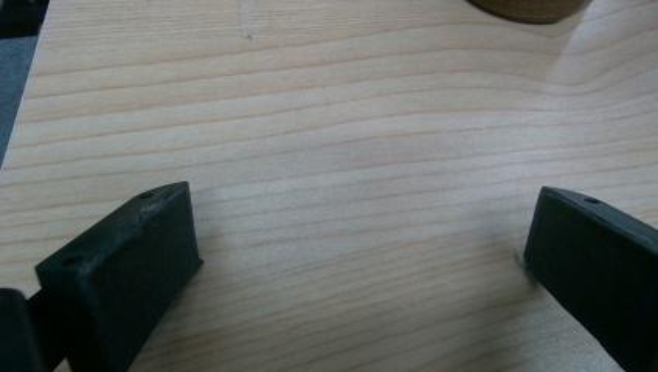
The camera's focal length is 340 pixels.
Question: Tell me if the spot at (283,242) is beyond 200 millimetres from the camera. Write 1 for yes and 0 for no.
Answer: 0

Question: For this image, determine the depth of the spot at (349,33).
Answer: ~14.0 centimetres

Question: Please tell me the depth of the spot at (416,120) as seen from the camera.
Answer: ~12.2 centimetres

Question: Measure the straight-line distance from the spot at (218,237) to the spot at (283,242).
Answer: ~2.0 centimetres

